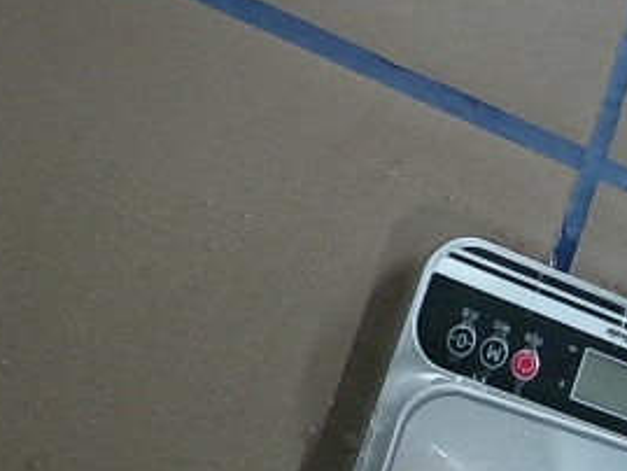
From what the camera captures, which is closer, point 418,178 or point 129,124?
point 129,124

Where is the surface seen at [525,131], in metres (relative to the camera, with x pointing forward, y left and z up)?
(0.440, -0.086, 0.042)

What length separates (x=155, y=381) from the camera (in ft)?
1.30

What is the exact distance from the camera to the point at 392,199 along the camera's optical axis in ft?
1.39

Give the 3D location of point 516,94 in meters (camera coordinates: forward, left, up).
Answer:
(0.438, -0.082, 0.057)

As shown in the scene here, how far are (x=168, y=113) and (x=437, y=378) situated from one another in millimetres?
140

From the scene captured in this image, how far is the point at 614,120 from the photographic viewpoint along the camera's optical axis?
45.2 centimetres

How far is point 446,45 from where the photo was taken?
1.404 ft

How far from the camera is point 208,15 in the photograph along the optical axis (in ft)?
1.31

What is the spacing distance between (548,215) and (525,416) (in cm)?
8.8

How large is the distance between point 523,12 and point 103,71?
170 mm

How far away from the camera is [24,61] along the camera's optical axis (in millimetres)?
380

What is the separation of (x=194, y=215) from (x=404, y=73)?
10.0cm

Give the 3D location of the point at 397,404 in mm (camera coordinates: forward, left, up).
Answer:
(401, -31, -63)

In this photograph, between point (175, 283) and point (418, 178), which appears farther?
point (418, 178)

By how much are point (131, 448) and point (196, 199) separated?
0.09 meters

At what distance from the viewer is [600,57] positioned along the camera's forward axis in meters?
0.45

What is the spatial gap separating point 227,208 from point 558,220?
140 mm

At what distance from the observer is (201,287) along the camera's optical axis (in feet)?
1.31

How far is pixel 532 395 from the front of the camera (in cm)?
42.2
